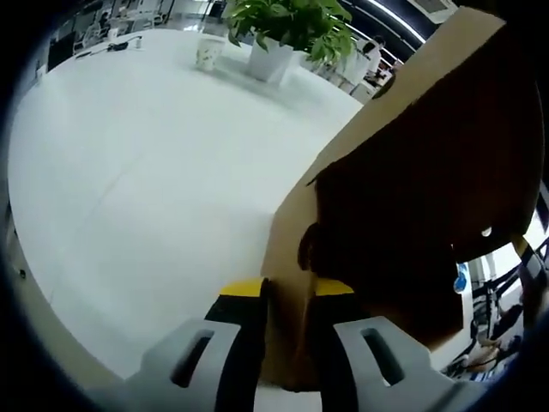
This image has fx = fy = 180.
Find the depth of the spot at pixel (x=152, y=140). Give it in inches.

7.1 inches.

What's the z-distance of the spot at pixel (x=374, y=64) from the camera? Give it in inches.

71.6 inches.

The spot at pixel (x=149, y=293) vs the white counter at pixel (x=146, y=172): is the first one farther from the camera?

No.

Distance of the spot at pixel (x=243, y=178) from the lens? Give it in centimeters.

21.1 centimeters.

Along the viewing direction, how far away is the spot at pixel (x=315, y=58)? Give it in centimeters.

29.3 centimeters.

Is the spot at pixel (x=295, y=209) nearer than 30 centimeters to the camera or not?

Yes.

